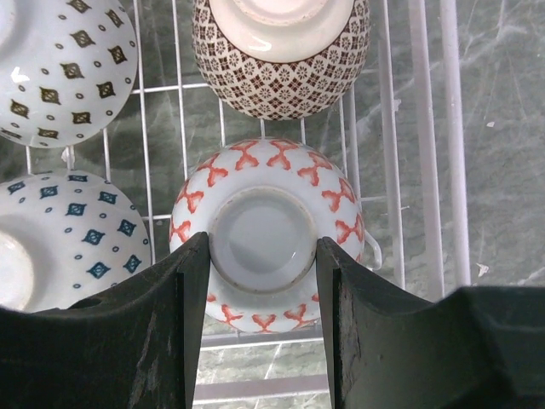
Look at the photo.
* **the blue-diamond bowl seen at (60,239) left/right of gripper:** left
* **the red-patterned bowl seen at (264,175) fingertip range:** 31 millimetres
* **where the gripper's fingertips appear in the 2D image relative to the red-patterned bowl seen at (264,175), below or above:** below
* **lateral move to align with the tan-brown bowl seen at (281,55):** right by 4 millimetres
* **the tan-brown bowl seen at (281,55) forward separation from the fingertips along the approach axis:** 84 millimetres
